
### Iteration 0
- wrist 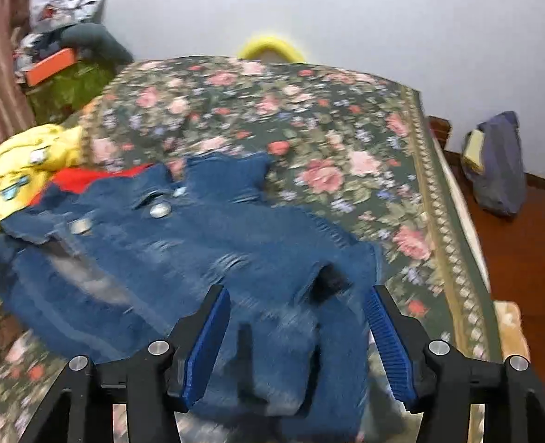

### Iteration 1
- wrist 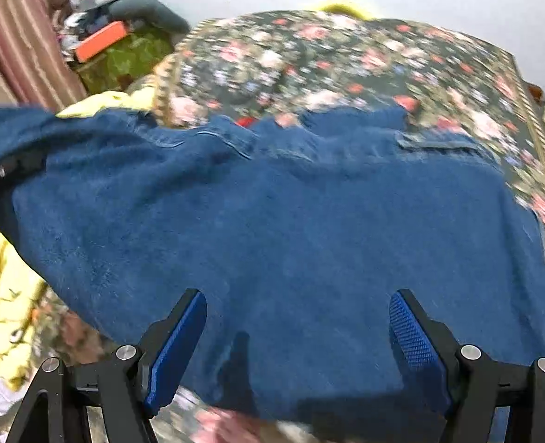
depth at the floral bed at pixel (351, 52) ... 44.1 cm
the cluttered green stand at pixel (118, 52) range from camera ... 111.8 cm
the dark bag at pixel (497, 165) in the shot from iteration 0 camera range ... 95.2 cm
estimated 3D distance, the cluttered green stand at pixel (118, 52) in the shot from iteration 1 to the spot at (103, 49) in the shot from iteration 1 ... 8.7 cm
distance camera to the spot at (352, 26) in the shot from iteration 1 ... 47.9 cm
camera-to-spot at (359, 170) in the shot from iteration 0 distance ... 42.0 cm
